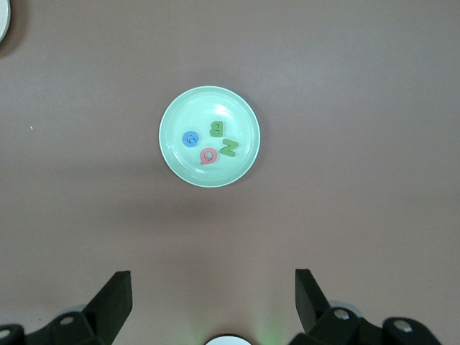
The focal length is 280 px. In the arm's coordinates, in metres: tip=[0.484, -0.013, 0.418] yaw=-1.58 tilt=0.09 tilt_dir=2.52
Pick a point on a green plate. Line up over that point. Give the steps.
Green plate: pixel (210, 132)
Spot straight below the gripper: (234, 164)
Offset right in the image ≈ -0.049 m
Offset up in the image ≈ 0.066 m
Image right, in the arm's axes = (cos(yaw), sin(yaw)) = (cos(-1.58), sin(-1.58)) = (-0.009, -1.000)
Image up, in the arm's axes = (-sin(yaw), cos(yaw)) = (1.000, -0.009)
Move = offset right * image right + offset up * image up = -0.049 * (-0.009, -1.000) + 0.066 * (1.000, -0.009) = (0.066, 0.048) m
Target = tip + move = (0.484, -0.013) + (0.066, 0.048) = (0.550, 0.035) m
Length of the move = sqrt(0.066^2 + 0.048^2) = 0.082 m
Lined up before moving (within 0.02 m)? 0.082 >= 0.02, so no
